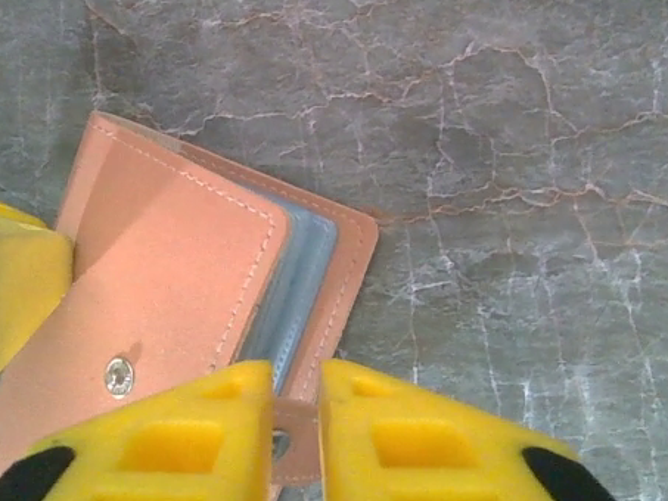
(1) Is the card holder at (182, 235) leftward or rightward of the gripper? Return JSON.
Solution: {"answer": "left"}
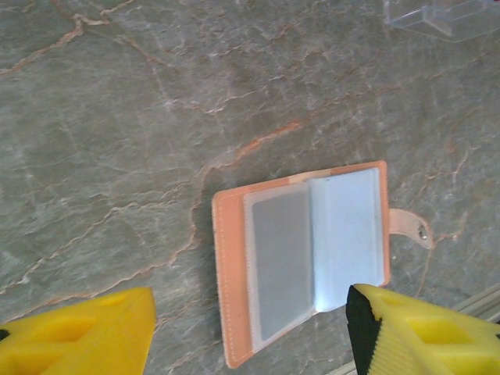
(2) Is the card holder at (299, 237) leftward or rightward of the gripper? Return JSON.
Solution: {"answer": "right"}
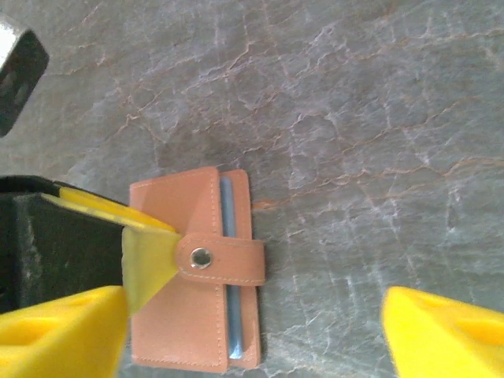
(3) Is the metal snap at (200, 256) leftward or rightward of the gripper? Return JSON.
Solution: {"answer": "left"}
